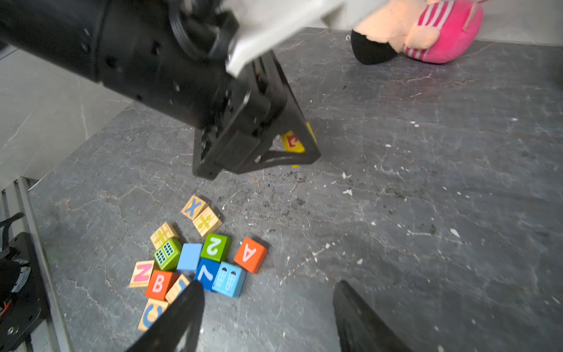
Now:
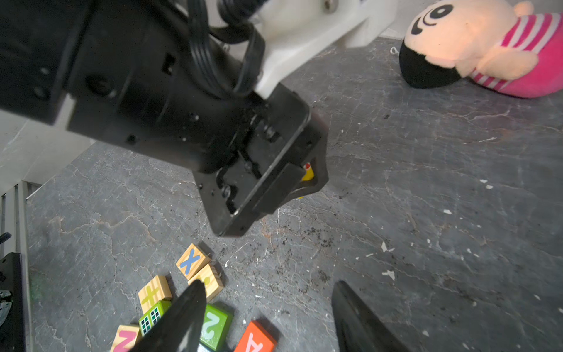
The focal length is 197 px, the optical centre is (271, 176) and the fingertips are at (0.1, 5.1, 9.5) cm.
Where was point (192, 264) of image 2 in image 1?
[195, 209]
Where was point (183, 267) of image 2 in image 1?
[187, 212]
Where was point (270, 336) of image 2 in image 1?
[261, 244]
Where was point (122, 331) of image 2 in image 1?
[139, 265]
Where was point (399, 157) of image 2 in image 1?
[354, 114]
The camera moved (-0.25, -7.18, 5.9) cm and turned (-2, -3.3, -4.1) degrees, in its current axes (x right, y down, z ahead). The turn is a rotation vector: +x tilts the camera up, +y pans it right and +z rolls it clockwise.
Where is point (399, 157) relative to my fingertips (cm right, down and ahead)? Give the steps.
In image 1: (354, 114)
Lens distortion: small, but non-square pixels can throw off triangulation
Depth by eye ≈ 25.1 cm
Right of the camera ≈ 16.3 cm
Down from the camera ≈ -2.2 cm
Offset = (right, down, depth) − fingertips = (16.3, -2.2, 25.1) − (0.1, 5.1, 9.5) = (16.2, -7.3, 15.6) cm
Is that point where the fingertips would close? no
